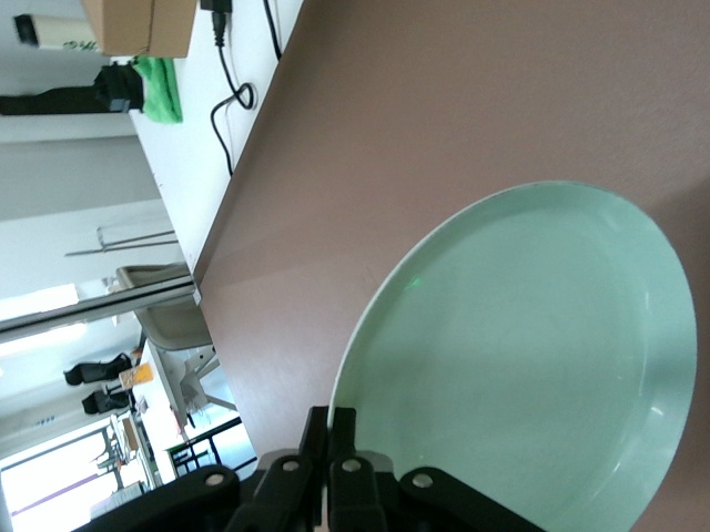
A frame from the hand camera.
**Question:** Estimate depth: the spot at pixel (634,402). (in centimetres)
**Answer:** 20.2cm.

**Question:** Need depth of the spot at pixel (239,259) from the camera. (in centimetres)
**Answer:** I'd say 77.5cm.

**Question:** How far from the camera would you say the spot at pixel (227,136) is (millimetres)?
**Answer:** Approximately 682mm.

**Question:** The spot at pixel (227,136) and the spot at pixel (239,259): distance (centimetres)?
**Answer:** I get 21.5cm.

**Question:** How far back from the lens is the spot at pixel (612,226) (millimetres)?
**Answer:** 173mm or so.

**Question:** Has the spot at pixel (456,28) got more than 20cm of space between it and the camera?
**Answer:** yes

